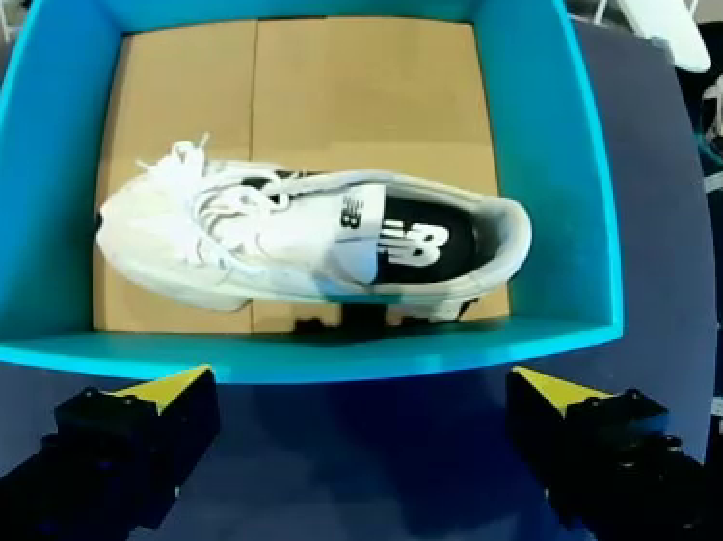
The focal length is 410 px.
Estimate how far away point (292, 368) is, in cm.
16.9
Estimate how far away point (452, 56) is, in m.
0.35
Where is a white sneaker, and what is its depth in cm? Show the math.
Pixel: (222, 235)
Endpoints: (303, 301), (323, 174)
Size in pixels = √((323 − 303)² + (301 − 174)²) = 129 px
True size ≈ 7.1 cm
Distance = focal length × true size / size in pixels = 410 × 7.1 / 129 = 22.6 cm
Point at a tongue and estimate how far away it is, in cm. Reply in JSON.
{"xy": [324, 233], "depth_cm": 21.0}
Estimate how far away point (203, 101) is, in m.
0.32
